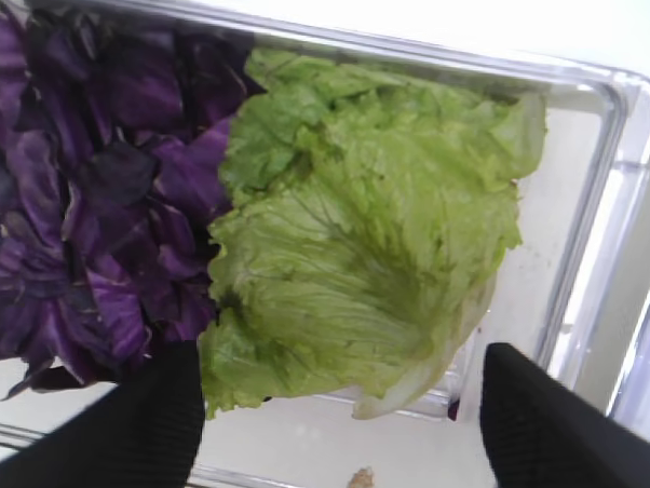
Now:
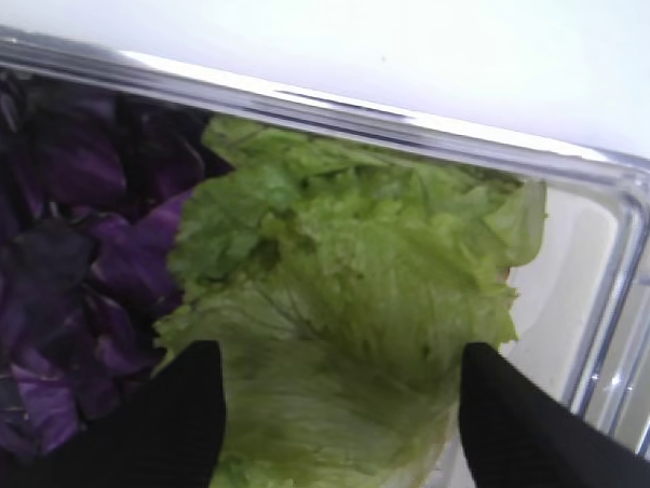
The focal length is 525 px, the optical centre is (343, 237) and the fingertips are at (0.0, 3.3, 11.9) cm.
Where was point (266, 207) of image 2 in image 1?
[300, 122]
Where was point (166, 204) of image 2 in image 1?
[215, 127]
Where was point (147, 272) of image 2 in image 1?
[200, 186]
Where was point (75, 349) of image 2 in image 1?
[140, 257]
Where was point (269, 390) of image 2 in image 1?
[305, 289]
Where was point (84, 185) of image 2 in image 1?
[148, 108]
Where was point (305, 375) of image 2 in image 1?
[336, 274]
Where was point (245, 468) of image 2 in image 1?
[286, 361]
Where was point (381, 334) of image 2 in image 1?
[400, 228]
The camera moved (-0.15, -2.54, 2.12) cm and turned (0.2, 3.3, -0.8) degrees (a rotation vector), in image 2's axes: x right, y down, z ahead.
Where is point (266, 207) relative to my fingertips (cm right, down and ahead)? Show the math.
Same point in image 1: (300, 122)
Lens distortion: small
Without the rotation = (300, 122) rotated by (-0.2, -3.3, 0.8) degrees = (271, 122)
Disparity in y = 122 - 207 = -85 px
Pixels from centre = 122 - 237 = -115 px
Depth = (focal length * move down - pixels from centre * move ahead) / disparity = (525 * (-2.54) - (-115) * 2.12) / (-85) = (-1333.5 - (-243.8)) / (-85) = -1089.7 / (-85) = 12.8 cm
Right of the camera = (x - centre x) * depth / focal length = (266 - 343) * 12.8 / 525 = -1.9 cm
Down from the camera = (y - centre y) * depth / focal length = (207 - 237) * 12.8 / 525 = -0.7 cm
From the fingertips = (right, down, depth) - fingertips = (-1.9, -0.7, 12.8) - (0.0, 3.3, 11.9) = (-1.9, -4.0, 0.9) cm
Would closing now pinch that exact spot? no
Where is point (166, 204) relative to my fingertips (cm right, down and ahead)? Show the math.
Same point in image 1: (215, 127)
Lens distortion: small
Without the rotation = (215, 127) rotated by (-0.2, -3.3, 0.8) degrees = (184, 125)
Disparity in y = 125 - 204 = -79 px
Pixels from centre = 125 - 237 = -112 px
Depth = (focal length * move down - pixels from centre * move ahead) / disparity = (525 * (-2.54) - (-112) * 2.12) / (-79) = (-1333.5 - (-237.44)) / (-79) = -1096.06 / (-79) = 13.9 cm
Right of the camera = (x - centre x) * depth / focal length = (166 - 343) * 13.9 / 525 = -4.7 cm
Down from the camera = (y - centre y) * depth / focal length = (204 - 237) * 13.9 / 525 = -0.9 cm
From the fingertips = (right, down, depth) - fingertips = (-4.7, -0.9, 13.9) - (0.0, 3.3, 11.9) = (-4.7, -4.2, 2.0) cm
Would closing now pinch that exact spot? no
